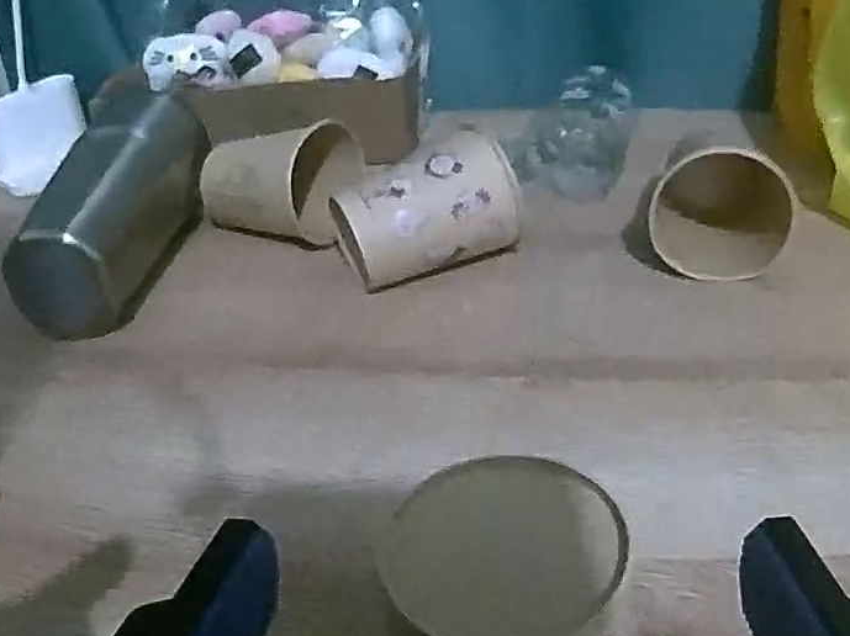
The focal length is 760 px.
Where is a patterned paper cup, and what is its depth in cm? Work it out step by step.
Pixel: (428, 226)
Endpoints: (345, 250), (514, 176)
Apparent size = √((514 - 345)² + (250 - 176)²) = 184 px
Actual size ≈ 9.1 cm
Distance from the camera = focal length × actual size / apparent size = 760 × 9.1 / 184 = 37.6 cm
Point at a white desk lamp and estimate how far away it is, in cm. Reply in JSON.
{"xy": [35, 136], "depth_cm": 54.6}
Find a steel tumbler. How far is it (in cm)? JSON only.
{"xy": [106, 226], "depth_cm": 34.7}
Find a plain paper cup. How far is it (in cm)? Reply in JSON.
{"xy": [278, 183], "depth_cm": 40.1}
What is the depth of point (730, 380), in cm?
31.9
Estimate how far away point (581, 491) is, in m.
0.164
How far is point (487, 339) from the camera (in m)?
0.353
